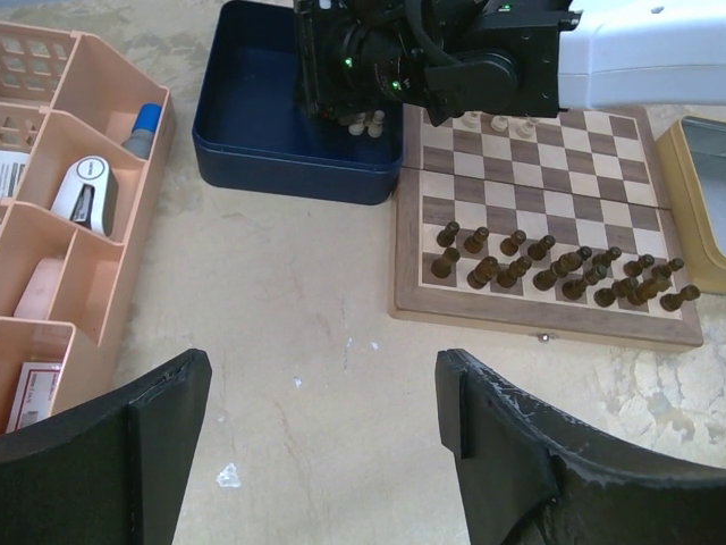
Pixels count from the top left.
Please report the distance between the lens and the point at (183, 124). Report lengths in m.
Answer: ~0.473 metres
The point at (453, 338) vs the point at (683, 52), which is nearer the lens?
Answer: the point at (683, 52)
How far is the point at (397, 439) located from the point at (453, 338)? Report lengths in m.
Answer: ~0.101 metres
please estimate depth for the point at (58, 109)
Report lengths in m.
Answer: ~0.362 metres
